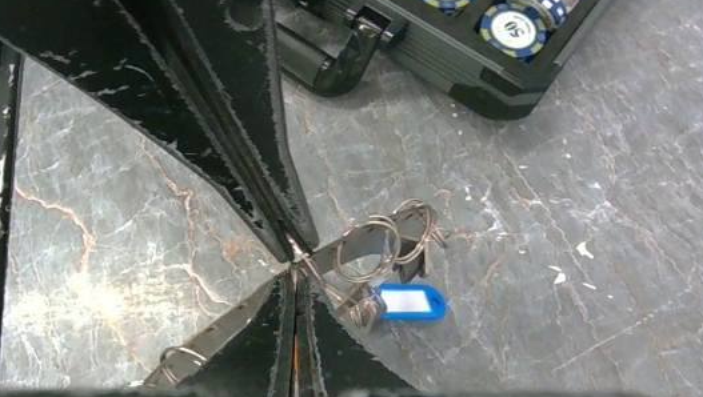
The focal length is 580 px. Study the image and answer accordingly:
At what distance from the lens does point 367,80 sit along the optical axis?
0.40 m

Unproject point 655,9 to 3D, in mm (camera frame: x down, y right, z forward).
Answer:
(-137, 221, 445)

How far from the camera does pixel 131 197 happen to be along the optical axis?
13.82 inches

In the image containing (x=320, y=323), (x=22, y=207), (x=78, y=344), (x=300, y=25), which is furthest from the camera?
(x=300, y=25)

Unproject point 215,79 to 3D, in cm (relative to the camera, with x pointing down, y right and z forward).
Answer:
(-2.3, -2.7, 11.2)

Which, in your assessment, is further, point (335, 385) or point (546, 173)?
point (546, 173)

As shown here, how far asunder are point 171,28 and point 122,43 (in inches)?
0.39

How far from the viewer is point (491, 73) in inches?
13.57

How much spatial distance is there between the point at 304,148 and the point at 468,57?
114 millimetres

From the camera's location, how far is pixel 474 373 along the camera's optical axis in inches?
12.84

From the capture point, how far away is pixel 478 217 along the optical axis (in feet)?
1.20

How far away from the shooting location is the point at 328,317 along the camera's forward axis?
112 millimetres

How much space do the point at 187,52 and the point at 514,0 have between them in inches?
12.09

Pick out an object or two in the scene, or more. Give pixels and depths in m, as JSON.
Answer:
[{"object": "blue key", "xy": [407, 301], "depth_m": 0.321}]

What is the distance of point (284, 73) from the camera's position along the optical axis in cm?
39.7

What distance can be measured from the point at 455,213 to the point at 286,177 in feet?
0.79

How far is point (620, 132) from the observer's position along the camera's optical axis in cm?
39.9

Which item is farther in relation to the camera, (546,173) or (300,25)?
(300,25)
